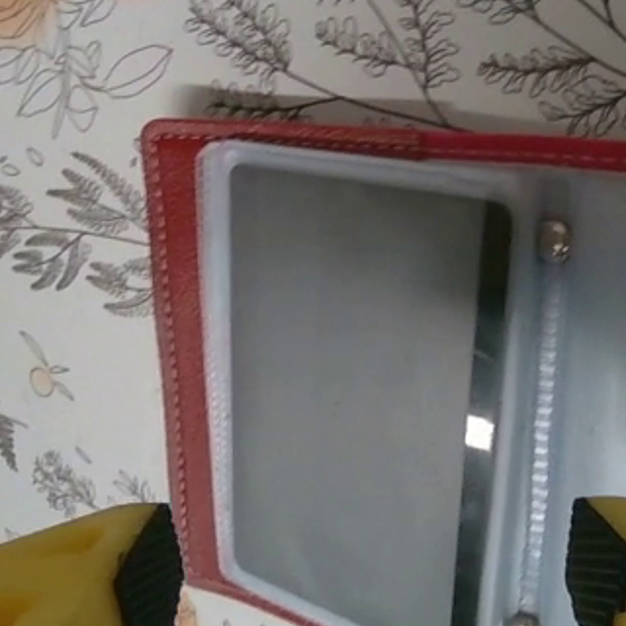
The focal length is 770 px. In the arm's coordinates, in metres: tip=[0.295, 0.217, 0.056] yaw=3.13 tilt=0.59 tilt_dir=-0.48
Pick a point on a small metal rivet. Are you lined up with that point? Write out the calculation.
Small metal rivet: pixel (552, 233)
Where the gripper would land: (484, 427)
Error right in the picture ~ 0.010 m
Error up in the picture ~ 0.032 m
Picture right, in the arm's axes = (cos(yaw), sin(yaw)) = (cos(3.13), sin(3.13)) = (-1.000, 0.012)
Picture up, in the arm's axes = (-sin(yaw), cos(yaw)) = (-0.012, -1.000)
Move = error right * picture right + error up * picture up = 0.010 * (-1.000, 0.012) + 0.032 * (-0.012, -1.000) = (-0.010, -0.032) m
New position = tip + move = (0.295, 0.217) + (-0.010, -0.032) = (0.285, 0.185) m
Length of the move = sqrt((-0.010)**2 + (-0.032)**2) = 0.034 m
Lined up (within 0.02 m)? 0.034 >= 0.02, so no
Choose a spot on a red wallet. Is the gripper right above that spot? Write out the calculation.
Red wallet: pixel (435, 337)
Where the gripper would land: (484, 427)
Error right in the picture ~ -0.008 m
Error up in the picture ~ 0.014 m
Picture right, in the arm's axes = (cos(yaw), sin(yaw)) = (cos(3.13), sin(3.13)) = (-1.000, 0.012)
Picture up, in the arm's axes = (-sin(yaw), cos(yaw)) = (-0.012, -1.000)
Move = error right * picture right + error up * picture up = -0.008 * (-1.000, 0.012) + 0.014 * (-0.012, -1.000) = (0.008, -0.014) m
New position = tip + move = (0.295, 0.217) + (0.008, -0.014) = (0.303, 0.203) m
Length of the move = sqrt(0.008**2 + (-0.014)**2) = 0.016 m
Lined up (within 0.02 m)? 0.016 < 0.02, so yes
